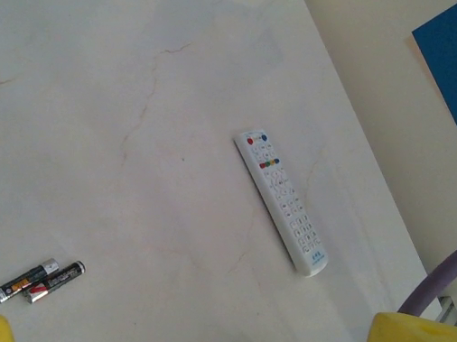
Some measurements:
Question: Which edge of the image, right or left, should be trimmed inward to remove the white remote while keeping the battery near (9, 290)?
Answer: right

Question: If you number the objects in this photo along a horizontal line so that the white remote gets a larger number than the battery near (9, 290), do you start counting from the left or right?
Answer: left

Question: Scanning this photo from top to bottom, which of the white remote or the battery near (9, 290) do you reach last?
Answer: the battery

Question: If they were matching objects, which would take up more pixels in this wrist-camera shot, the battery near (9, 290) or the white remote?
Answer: the battery

